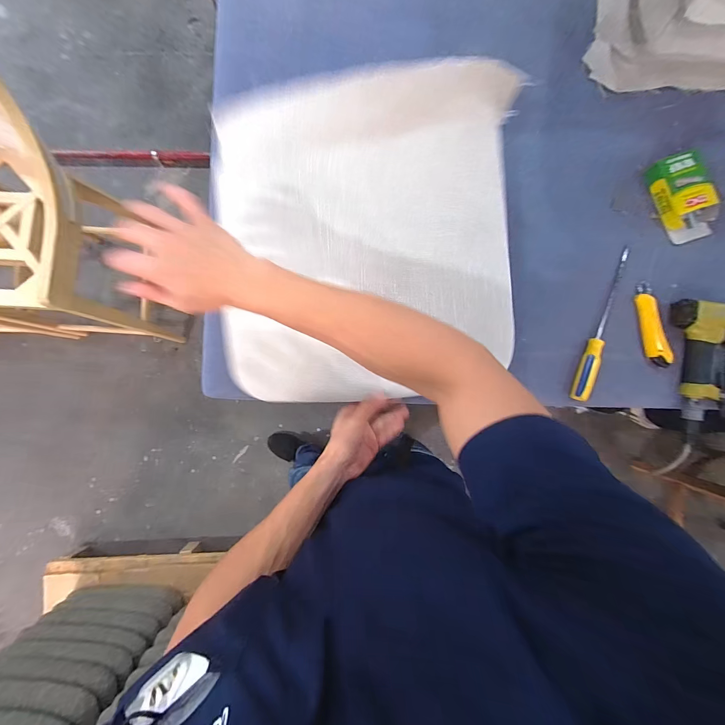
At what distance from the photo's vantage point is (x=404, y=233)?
1.556ft

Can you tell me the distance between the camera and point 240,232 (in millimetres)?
512

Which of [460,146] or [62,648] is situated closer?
[460,146]

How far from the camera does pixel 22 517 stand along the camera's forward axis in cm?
133.8

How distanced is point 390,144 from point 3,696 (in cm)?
154.6

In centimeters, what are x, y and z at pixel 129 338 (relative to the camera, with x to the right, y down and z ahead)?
(-95.6, -9.7, 134.1)

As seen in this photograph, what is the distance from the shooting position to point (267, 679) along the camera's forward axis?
0.624 ft

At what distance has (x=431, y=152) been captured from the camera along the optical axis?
18.26 inches

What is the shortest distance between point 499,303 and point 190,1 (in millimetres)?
1963

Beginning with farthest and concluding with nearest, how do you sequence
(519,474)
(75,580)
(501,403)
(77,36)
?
(77,36) → (75,580) → (501,403) → (519,474)

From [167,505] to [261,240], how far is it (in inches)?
51.29

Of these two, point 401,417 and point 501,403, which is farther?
point 401,417

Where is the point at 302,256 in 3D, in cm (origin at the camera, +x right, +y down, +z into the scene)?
(-9.1, -16.1, 49.4)

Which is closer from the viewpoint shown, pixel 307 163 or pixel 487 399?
pixel 487 399

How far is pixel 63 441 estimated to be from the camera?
1.336 meters

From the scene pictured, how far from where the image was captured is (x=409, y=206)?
472mm

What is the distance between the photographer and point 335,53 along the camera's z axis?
25.58 inches

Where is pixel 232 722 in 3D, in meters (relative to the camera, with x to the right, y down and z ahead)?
(-0.070, 0.194, 0.176)

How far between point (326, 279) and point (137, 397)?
49.64 inches

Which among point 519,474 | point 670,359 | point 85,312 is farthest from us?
point 85,312

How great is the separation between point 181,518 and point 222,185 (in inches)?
52.11

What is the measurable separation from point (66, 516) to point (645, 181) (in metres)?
2.147

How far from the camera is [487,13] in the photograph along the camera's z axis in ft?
2.085
